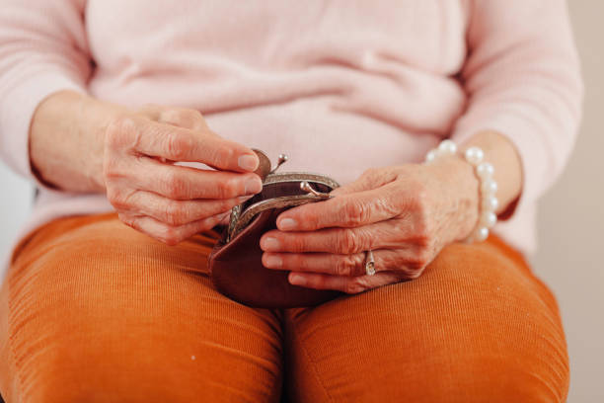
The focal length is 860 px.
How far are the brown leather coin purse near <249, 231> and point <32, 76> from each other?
196 mm
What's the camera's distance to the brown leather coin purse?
434 mm
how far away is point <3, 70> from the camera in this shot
538 mm
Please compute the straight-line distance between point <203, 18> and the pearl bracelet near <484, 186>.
201 mm
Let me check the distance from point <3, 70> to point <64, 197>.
87 mm
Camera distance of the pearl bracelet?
511 mm
